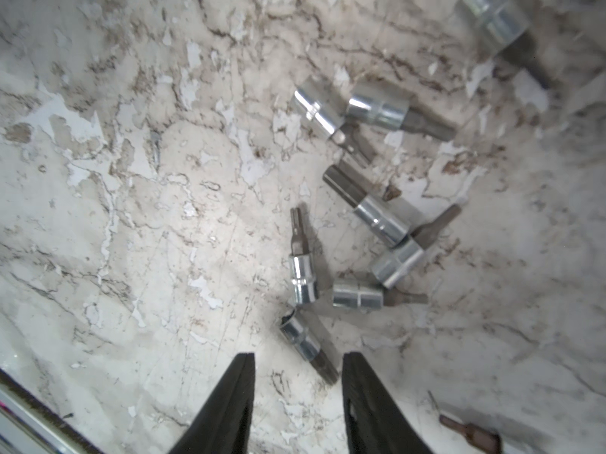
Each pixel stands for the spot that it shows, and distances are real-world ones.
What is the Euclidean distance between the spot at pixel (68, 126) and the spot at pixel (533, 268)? 19.5 cm
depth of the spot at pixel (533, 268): 8.8 cm
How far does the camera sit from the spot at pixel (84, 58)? 10.4 cm
